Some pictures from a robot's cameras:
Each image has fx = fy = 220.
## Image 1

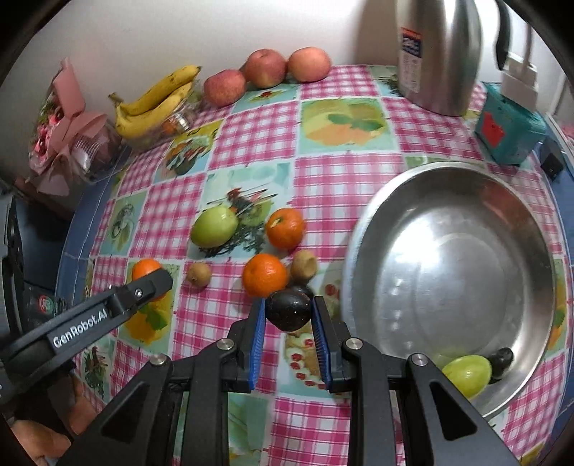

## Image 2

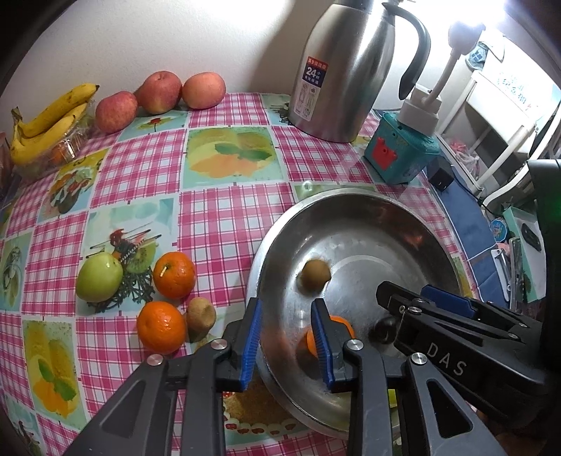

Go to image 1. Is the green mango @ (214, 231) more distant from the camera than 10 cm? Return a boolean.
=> true
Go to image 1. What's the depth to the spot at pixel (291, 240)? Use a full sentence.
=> The distance between the camera and the spot at pixel (291, 240) comes out to 18.7 cm.
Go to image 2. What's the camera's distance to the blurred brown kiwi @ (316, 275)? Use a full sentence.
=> The distance between the camera and the blurred brown kiwi @ (316, 275) comes out to 17.9 cm.
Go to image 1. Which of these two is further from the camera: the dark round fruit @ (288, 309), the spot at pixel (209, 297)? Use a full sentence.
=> Looking at the dark round fruit @ (288, 309) and the spot at pixel (209, 297), the one further back is the spot at pixel (209, 297).
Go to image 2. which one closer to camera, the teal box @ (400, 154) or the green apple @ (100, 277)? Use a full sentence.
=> Between the teal box @ (400, 154) and the green apple @ (100, 277), the one closer to the camera is the green apple.
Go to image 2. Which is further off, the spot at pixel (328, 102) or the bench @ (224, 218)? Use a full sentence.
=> Comparing the bench @ (224, 218) and the spot at pixel (328, 102), the more distant object is the spot at pixel (328, 102).
